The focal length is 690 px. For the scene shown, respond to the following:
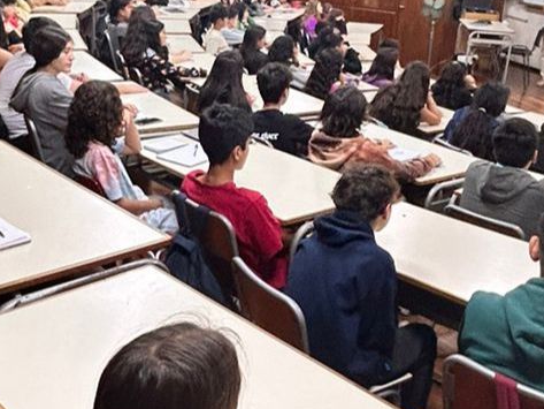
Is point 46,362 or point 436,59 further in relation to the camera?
point 436,59

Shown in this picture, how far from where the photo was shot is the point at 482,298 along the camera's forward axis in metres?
1.80

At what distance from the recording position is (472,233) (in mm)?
2587

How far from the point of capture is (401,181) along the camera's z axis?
3.40 m

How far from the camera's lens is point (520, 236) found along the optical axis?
2.62 meters

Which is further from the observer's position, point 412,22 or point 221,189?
point 412,22

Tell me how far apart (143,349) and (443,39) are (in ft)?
36.2

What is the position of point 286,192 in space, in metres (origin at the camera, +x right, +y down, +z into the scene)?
(0.06, -0.05, 2.89)

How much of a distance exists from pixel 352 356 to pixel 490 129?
2.36 m

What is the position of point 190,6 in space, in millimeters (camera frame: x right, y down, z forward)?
(-1097, -2630, 9025)

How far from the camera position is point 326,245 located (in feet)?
6.64

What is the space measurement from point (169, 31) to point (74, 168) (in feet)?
14.9

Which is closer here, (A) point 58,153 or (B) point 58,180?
(B) point 58,180

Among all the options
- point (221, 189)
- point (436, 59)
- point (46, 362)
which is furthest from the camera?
point (436, 59)

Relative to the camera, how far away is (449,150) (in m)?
3.79

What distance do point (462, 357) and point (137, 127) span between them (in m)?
2.35

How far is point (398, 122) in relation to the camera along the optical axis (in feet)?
14.2

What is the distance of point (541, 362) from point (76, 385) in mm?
1070

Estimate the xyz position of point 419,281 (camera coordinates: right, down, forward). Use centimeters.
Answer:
(46, 24, 223)

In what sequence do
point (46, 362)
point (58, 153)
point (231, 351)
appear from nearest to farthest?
point (231, 351) < point (46, 362) < point (58, 153)

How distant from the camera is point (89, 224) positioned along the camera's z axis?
7.56 feet

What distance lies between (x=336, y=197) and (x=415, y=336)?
563 mm

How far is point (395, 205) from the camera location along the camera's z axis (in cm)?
274
